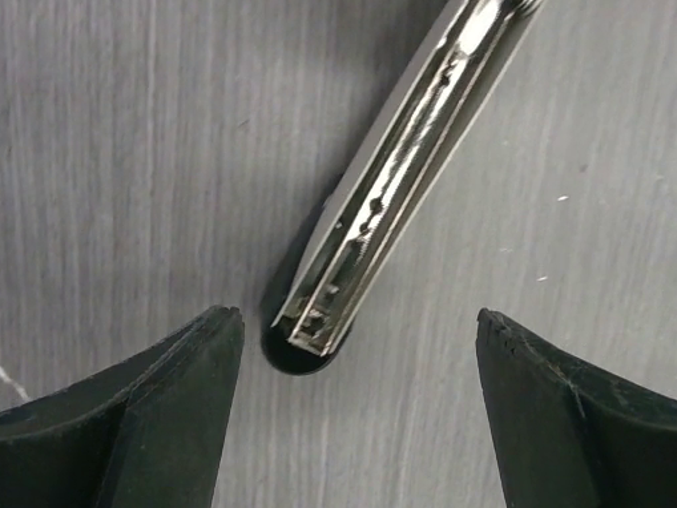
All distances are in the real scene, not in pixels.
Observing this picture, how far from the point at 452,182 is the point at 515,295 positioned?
5.7 cm

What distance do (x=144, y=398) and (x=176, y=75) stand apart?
0.12 m

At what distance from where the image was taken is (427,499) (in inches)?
9.06

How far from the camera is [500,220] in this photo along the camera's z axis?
0.676ft

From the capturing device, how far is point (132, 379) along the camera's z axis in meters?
0.09

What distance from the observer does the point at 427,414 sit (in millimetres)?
219

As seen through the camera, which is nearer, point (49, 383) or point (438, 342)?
point (49, 383)

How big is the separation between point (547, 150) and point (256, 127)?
0.11 m

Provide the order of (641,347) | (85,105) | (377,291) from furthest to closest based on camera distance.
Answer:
(641,347), (377,291), (85,105)

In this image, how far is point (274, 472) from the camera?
20.9 cm

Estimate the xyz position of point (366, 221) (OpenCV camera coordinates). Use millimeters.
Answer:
(9, -10, 168)

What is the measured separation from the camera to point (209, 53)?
0.551ft

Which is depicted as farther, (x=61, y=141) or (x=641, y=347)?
(x=641, y=347)

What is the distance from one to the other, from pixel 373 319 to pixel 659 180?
0.461ft

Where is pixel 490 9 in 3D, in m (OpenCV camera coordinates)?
(0.048, -0.078, 0.163)

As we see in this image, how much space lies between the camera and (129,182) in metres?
0.17

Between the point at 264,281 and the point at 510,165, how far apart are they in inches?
4.11

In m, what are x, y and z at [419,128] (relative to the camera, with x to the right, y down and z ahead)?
(0.026, -0.041, 0.168)

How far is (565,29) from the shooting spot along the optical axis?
193 mm

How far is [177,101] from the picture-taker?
6.66 inches

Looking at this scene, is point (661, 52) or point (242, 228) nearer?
point (242, 228)

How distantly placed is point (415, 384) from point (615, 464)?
5.90 inches

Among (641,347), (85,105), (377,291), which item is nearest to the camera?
(85,105)
